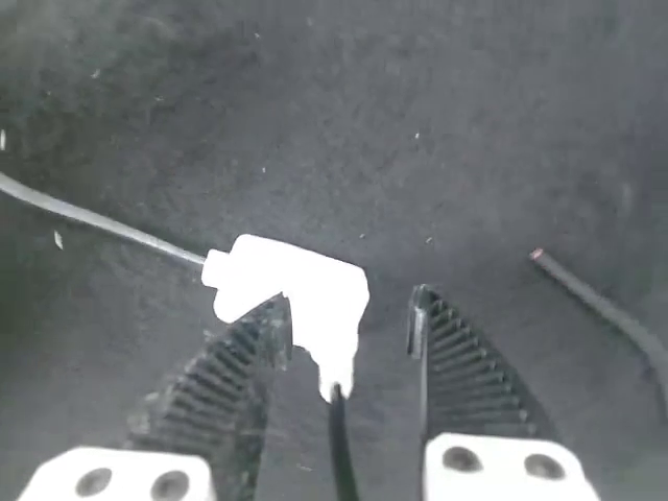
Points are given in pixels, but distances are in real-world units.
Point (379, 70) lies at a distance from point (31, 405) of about 19.0 centimetres.
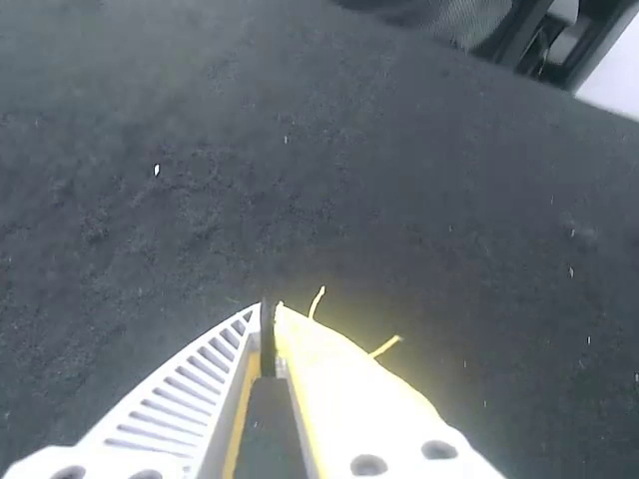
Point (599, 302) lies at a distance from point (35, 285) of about 27.3 centimetres.
